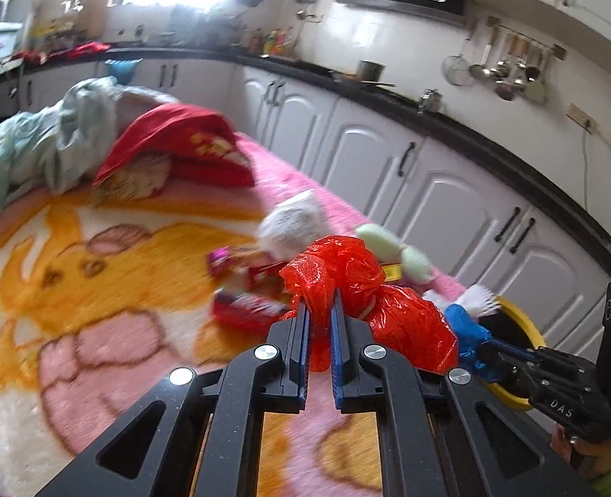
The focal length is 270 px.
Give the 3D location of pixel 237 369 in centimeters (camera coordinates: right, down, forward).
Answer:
(-2.0, 3.5, 7.2)

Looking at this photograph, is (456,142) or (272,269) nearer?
(272,269)

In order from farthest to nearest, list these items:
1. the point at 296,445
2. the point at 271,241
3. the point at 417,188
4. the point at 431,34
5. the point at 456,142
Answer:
the point at 431,34 > the point at 417,188 > the point at 456,142 > the point at 271,241 > the point at 296,445

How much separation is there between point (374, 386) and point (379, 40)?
5.794ft

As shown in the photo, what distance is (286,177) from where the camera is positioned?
50.8cm

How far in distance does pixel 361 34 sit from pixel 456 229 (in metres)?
1.380

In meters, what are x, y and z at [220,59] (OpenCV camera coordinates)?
(-0.510, -1.091, 1.250)

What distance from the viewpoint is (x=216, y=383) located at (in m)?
0.074

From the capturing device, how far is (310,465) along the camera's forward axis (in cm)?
15.7

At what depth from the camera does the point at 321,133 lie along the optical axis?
1064 millimetres

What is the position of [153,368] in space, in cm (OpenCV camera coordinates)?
(-12.3, 9.8, 17.9)

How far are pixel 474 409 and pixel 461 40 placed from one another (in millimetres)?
1564

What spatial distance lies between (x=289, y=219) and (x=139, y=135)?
0.254 metres

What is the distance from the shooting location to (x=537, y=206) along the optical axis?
555 mm

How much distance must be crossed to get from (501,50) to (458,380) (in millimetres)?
1506

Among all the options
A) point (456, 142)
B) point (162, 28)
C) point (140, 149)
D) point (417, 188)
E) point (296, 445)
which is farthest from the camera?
point (162, 28)

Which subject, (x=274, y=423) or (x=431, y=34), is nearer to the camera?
(x=274, y=423)

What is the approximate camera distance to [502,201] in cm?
63.8

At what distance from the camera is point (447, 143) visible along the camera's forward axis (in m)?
0.706

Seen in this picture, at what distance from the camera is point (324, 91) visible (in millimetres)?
986

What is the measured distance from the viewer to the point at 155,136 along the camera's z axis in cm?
31.2

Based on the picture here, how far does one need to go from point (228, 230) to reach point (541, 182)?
131.3cm

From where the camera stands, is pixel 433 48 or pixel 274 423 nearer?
pixel 274 423
